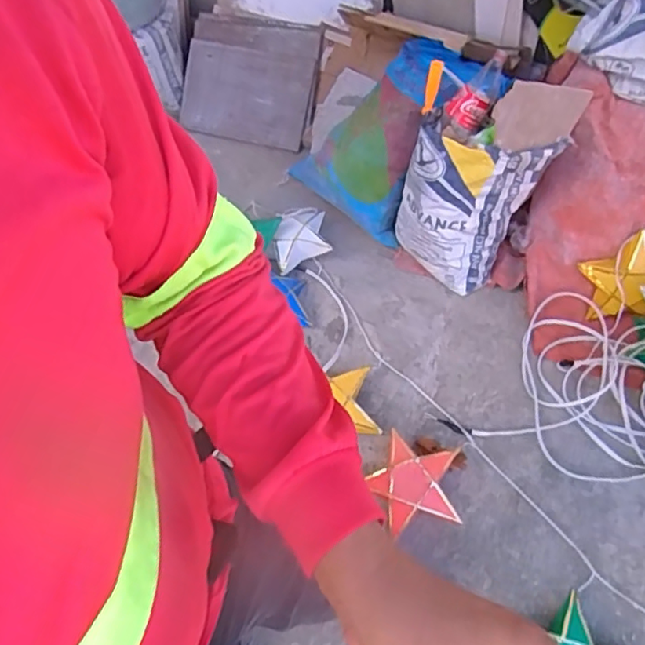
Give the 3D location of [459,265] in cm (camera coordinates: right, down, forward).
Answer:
(39.7, -16.5, 166.8)

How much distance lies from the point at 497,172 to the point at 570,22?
64.8 centimetres

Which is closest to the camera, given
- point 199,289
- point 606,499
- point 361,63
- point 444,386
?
point 199,289

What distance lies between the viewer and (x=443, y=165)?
4.712ft

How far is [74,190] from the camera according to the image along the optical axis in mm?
202

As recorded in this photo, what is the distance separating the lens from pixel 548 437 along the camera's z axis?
1.51 meters

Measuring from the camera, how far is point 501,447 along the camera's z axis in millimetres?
1457

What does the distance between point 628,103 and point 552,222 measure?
36.3cm

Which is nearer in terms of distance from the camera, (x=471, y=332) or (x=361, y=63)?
(x=471, y=332)

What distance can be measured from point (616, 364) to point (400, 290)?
24.77 inches

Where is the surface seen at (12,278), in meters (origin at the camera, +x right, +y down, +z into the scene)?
(-0.096, -0.014, 0.183)

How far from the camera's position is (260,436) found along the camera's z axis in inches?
12.78

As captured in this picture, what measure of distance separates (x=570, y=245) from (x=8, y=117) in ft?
5.53

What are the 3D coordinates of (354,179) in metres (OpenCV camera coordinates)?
(0.097, -0.435, 1.754)

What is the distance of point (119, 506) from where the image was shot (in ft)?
0.84

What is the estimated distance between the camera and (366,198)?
5.663 ft

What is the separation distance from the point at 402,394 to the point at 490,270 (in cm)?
48.3

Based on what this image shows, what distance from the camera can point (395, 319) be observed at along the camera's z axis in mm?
1701

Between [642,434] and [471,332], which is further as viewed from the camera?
[471,332]

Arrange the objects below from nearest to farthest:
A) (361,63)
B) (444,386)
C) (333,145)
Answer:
(444,386) → (333,145) → (361,63)

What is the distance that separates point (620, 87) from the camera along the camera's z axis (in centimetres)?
152.4

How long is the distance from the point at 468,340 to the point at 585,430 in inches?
15.26

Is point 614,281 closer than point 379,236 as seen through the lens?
Yes
